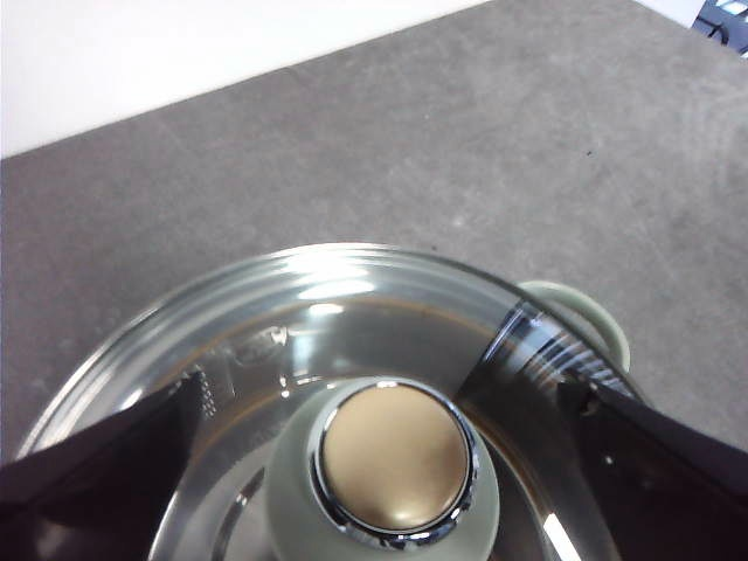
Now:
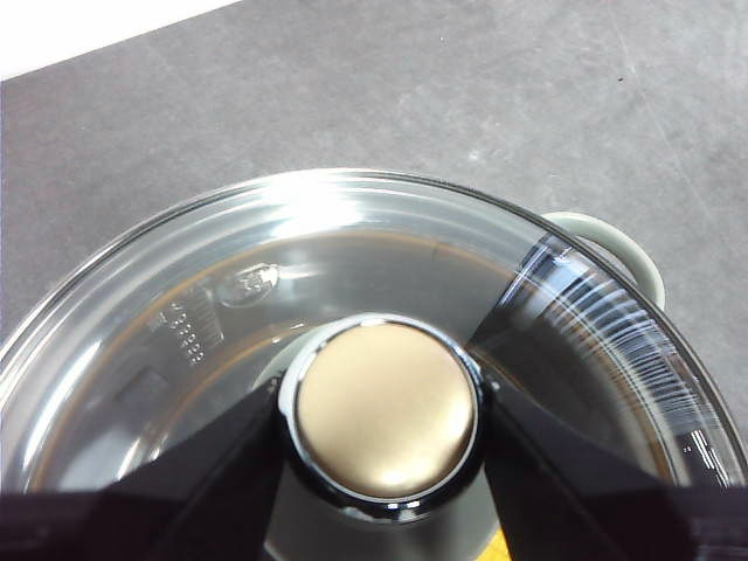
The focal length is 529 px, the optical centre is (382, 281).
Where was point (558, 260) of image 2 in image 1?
[533, 322]
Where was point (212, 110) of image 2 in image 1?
[217, 180]
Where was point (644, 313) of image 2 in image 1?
[610, 373]
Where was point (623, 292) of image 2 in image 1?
[591, 353]
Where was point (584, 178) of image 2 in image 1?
[559, 242]
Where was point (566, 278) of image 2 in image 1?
[541, 338]
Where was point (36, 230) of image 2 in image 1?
[51, 292]
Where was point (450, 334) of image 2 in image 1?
[443, 391]
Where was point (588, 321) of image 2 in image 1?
[562, 378]
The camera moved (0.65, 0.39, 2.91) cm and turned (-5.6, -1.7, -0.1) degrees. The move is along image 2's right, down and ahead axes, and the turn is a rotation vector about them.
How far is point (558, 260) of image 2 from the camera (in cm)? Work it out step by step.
Same point in image 1: (533, 322)
Lens distortion: small
Corrected for the turn = (533, 322) rotated by (5.6, 1.7, 0.1) degrees = (550, 271)
Disparity in y = 271 − 260 = 11 px
Pixels from centre = 271 − 281 = -10 px
Depth = (focal length × move down − pixels from centre × move ahead) ÷ disparity = (529 × 0.39 − (-10) × 2.91) ÷ 11 = (206.31 − (-29.1)) ÷ 11 = 235.41 ÷ 11 = 21.4 cm
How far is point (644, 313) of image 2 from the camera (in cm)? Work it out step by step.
Same point in image 1: (610, 373)
Lens distortion: small
Corrected for the turn = (610, 373) rotated by (5.6, 1.7, 0.1) degrees = (626, 322)
Disparity in x = 626 − 644 = -18 px
Pixels from centre = 626 − 382 = 244 px
Depth = (focal length × move right − pixels from centre × move ahead) ÷ disparity = (529 × 0.65 − 244 × 2.91) ÷ (-18) = (343.85 − 710.04) ÷ (-18) = -366.19 ÷ (-18) = 20.3 cm
